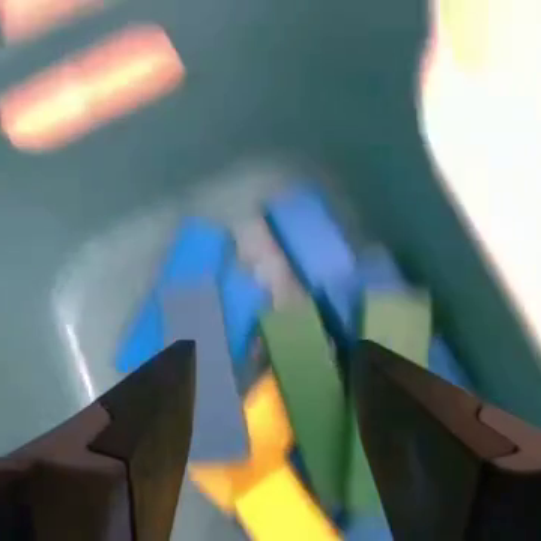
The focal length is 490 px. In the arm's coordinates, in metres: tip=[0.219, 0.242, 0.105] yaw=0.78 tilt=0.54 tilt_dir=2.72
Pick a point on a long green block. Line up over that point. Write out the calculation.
Long green block: at (295, 338)
Going straight down, the gripper lands at: (297, 348)
Gap right in the picture ≈ -0.001 m
Gap up in the picture ≈ 0.004 m
Picture right, in the arm's axes = (cos(yaw), sin(yaw)) = (cos(0.78), sin(0.78)) = (0.711, 0.703)
Picture up, in the arm's axes = (-sin(yaw), cos(yaw)) = (-0.703, 0.711)
Move = gap right * picture right + gap up * picture up = -0.001 * (0.711, 0.703) + 0.004 * (-0.703, 0.711) = (-0.004, 0.002) m
Target = tip + move = (0.219, 0.242) + (-0.004, 0.002) = (0.215, 0.244) m
Length of the move = sqrt((-0.004)^2 + 0.002^2) = 0.004 m
Already lined up (within 0.02 m)? 0.004 < 0.02, so yes
